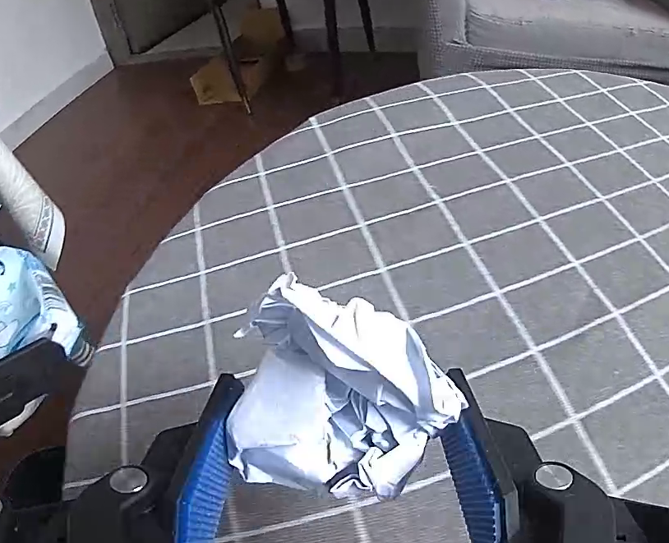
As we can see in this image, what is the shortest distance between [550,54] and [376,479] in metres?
0.995

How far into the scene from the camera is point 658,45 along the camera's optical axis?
30.95 inches

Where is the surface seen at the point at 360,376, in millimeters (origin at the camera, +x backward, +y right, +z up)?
(-96, 5, -20)

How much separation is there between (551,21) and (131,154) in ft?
3.986

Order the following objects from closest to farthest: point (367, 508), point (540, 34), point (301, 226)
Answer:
point (367, 508)
point (301, 226)
point (540, 34)

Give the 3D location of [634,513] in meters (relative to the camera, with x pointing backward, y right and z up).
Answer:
(-0.067, 0.050, -0.041)

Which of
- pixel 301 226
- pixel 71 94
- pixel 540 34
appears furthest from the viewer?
pixel 71 94

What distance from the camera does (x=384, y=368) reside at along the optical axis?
0.093 m

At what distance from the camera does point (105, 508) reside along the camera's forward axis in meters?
0.070

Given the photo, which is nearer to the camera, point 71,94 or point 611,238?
point 611,238

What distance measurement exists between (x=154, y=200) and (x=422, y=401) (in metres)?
1.245

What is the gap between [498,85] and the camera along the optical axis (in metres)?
0.318

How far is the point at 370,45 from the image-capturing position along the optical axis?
1564mm

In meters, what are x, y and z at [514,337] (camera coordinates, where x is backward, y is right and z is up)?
(-0.185, 0.069, -0.026)

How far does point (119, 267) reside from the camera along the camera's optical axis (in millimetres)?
1063

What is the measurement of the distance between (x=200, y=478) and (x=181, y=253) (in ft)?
0.598

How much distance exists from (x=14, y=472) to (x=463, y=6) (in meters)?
1.039

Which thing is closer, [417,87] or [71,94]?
[417,87]

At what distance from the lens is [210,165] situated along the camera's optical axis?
1.289m

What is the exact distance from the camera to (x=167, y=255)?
0.818ft

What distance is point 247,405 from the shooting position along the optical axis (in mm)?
102

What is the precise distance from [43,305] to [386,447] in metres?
0.139

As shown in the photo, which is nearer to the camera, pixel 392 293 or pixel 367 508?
pixel 367 508
